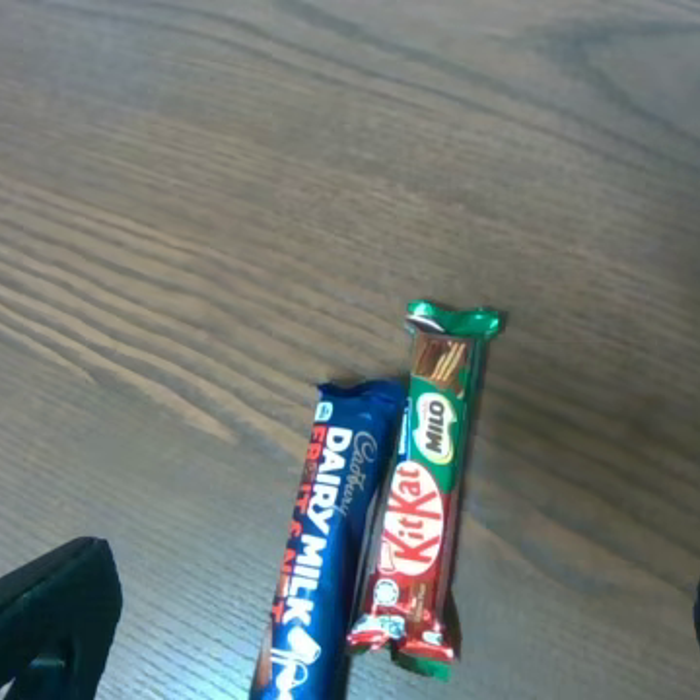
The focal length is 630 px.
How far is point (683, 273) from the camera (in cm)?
28.0
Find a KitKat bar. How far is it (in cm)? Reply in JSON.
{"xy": [399, 623], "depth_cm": 22.8}
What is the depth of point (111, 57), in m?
0.358
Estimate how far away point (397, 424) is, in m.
0.252
